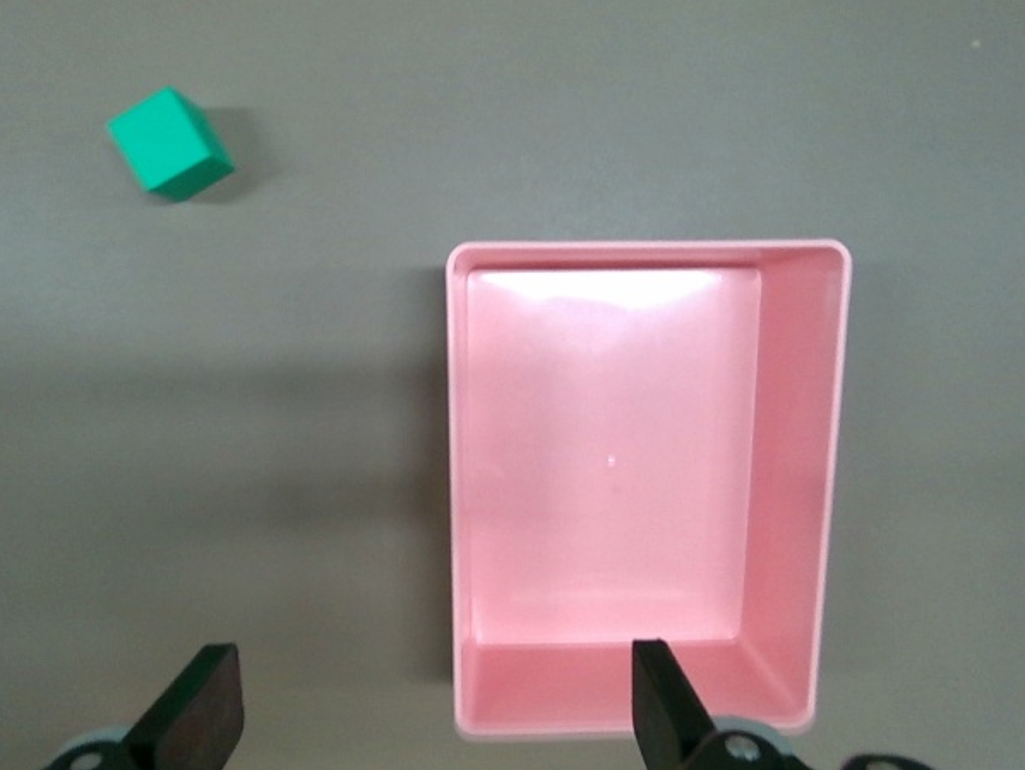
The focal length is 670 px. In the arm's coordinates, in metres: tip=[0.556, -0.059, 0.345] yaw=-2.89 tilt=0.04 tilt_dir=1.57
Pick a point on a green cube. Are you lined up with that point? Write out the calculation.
Green cube: at (165, 139)
Where the gripper would land: (465, 429)
Error right in the picture ~ -0.189 m
Error up in the picture ~ 0.190 m
Picture right, in the arm's axes = (cos(yaw), sin(yaw)) = (cos(-2.89), sin(-2.89)) = (-0.969, -0.249)
Picture up, in the arm's axes = (-sin(yaw), cos(yaw)) = (0.249, -0.969)
Move = error right * picture right + error up * picture up = -0.189 * (-0.969, -0.249) + 0.190 * (0.249, -0.969) = (0.230, -0.137) m
Goal = tip + move = (0.556, -0.059) + (0.230, -0.137) = (0.786, -0.196) m
Distance to move = sqrt(0.230**2 + (-0.137)**2) = 0.268 m
Lined up (within 0.02 m)? 0.268 >= 0.02, so no
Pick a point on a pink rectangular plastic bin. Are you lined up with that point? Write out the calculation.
Pink rectangular plastic bin: at (645, 388)
Where the gripper would land: (465, 429)
Error right in the picture ~ 0.135 m
Error up in the picture ~ 0.020 m
Picture right, in the arm's axes = (cos(yaw), sin(yaw)) = (cos(-2.89), sin(-2.89)) = (-0.969, -0.249)
Picture up, in the arm's axes = (-sin(yaw), cos(yaw)) = (0.249, -0.969)
Move = error right * picture right + error up * picture up = 0.135 * (-0.969, -0.249) + 0.020 * (0.249, -0.969) = (-0.126, -0.053) m
Goal = tip + move = (0.556, -0.059) + (-0.126, -0.053) = (0.430, -0.112) m
Distance to move = sqrt((-0.126)**2 + (-0.053)**2) = 0.137 m
Lined up (within 0.02 m)? 0.137 >= 0.02, so no
